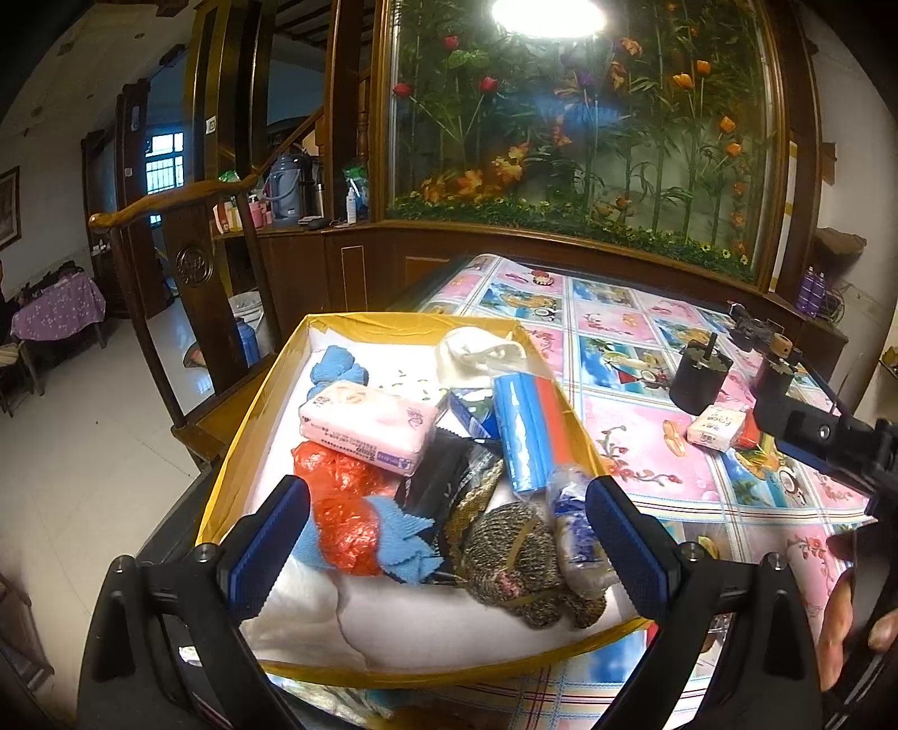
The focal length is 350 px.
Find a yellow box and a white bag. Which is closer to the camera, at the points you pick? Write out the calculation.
Yellow box: at (253, 427), depth ≈ 21.5 cm
White bag: at (477, 348), depth ≈ 27.5 cm
Compare the depths: 21.5 < 27.5
Answer: yellow box
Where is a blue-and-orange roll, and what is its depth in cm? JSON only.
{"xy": [528, 427], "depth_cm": 21.5}
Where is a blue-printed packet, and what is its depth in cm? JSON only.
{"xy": [573, 528], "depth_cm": 13.8}
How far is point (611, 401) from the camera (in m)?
0.33
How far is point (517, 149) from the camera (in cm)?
117.3
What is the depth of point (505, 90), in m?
1.03
